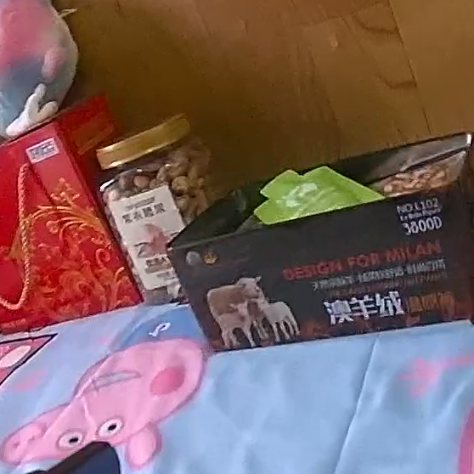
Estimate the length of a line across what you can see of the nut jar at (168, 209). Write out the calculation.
Real span ≈ 9.1 cm
Edge pixels: (114, 233), (210, 192)
Apparent span = √((210 − 114)² + (233 − 192)²) = 104 px
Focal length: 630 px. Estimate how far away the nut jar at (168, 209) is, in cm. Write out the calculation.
Distance from the camera = focal length × real span / apparent span = 630 × 9.1 / 104 = 55.1 cm
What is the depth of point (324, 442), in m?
0.313
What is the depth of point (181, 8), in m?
0.565
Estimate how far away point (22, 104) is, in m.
0.530
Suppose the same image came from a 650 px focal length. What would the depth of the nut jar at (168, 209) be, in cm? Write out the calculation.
Distance from the camera = focal length × real span / apparent span = 650 × 9.1 / 104 = 56.9 cm
